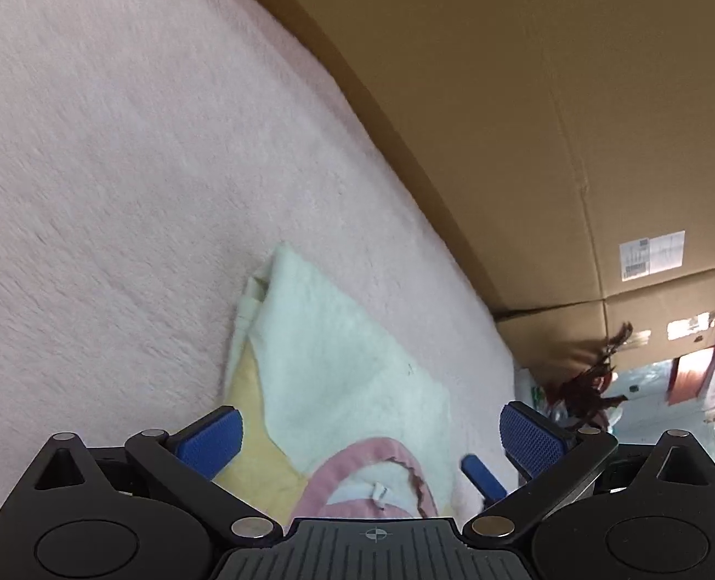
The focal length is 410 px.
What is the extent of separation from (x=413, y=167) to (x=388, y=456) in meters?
0.263

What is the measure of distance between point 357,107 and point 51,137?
262mm

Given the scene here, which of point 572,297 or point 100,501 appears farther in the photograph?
point 572,297

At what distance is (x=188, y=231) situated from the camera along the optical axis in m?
0.171

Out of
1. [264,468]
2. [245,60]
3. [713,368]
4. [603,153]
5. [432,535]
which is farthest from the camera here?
[713,368]

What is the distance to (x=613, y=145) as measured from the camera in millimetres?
302

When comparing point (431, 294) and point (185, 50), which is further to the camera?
point (431, 294)

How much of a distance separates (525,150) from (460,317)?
0.638ft

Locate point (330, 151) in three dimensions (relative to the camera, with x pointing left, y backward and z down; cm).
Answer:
(2.0, -29.5, -10.2)

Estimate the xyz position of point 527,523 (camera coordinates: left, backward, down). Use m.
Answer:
(-0.030, -0.059, 0.040)

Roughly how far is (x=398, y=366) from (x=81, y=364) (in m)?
0.198

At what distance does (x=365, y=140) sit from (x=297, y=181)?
12.3 cm

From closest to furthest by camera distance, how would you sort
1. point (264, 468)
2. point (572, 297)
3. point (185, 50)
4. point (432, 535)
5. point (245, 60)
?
point (432, 535) → point (264, 468) → point (185, 50) → point (245, 60) → point (572, 297)

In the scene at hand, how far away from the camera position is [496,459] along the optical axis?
17.57 inches

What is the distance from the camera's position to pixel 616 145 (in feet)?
0.989

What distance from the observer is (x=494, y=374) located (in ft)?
1.665

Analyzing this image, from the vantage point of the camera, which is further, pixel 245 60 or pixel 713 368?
pixel 713 368

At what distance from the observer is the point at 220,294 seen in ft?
0.586

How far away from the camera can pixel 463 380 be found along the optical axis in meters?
0.406

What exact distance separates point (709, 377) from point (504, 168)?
0.776m

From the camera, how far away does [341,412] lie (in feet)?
0.686

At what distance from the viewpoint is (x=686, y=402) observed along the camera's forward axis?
81.4 centimetres

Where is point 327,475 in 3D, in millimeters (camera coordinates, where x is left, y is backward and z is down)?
(14, -178, 86)
